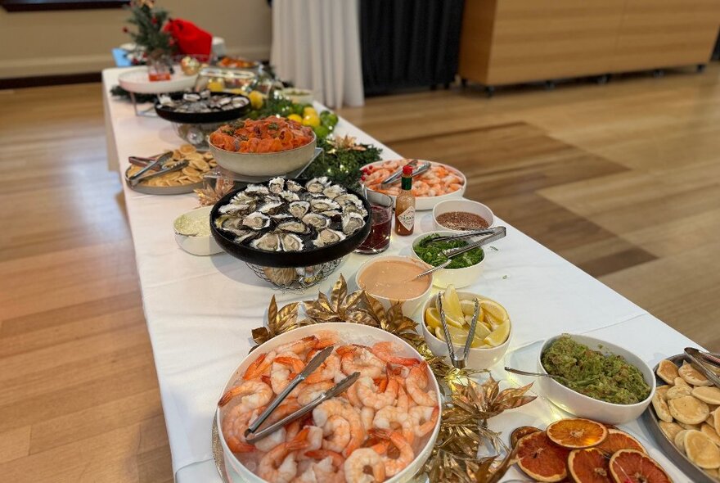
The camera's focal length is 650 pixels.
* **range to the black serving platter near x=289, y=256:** 114.0 centimetres.
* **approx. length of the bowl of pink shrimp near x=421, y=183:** 26.0 centimetres.
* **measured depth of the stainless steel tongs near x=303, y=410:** 89.6 centimetres.
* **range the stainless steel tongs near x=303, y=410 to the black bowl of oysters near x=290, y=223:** 43.9 centimetres.
